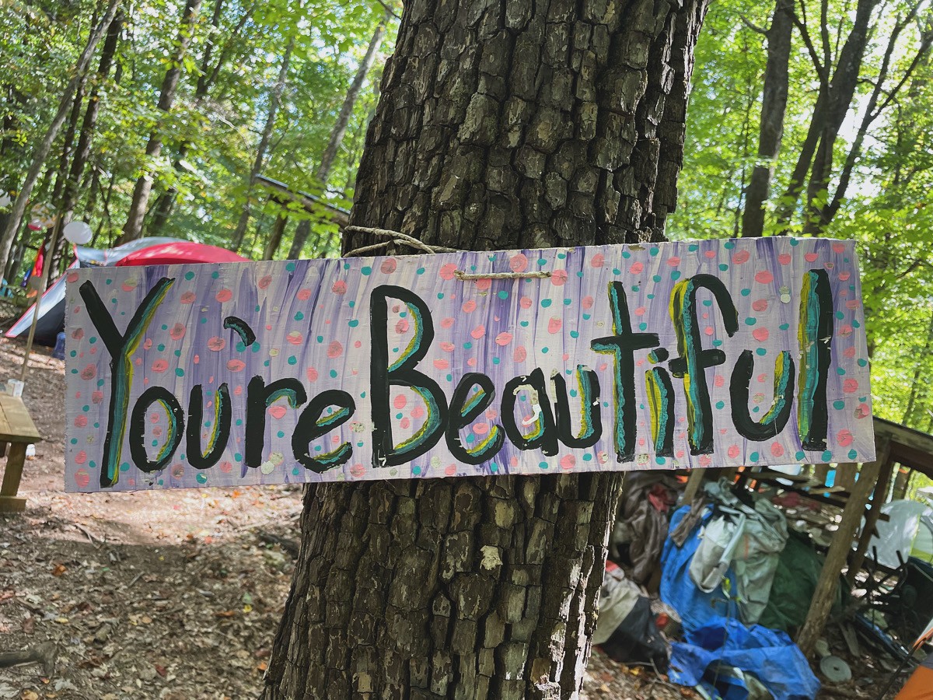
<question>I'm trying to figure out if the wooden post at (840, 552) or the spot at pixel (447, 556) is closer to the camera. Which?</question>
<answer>spot at pixel (447, 556)</answer>
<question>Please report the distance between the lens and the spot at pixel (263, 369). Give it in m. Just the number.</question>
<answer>1.59</answer>
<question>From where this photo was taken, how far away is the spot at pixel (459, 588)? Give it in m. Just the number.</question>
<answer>1.58</answer>
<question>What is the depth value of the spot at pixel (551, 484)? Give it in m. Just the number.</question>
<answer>1.59</answer>
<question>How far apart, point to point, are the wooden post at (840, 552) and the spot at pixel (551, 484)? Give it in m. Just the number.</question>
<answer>2.89</answer>
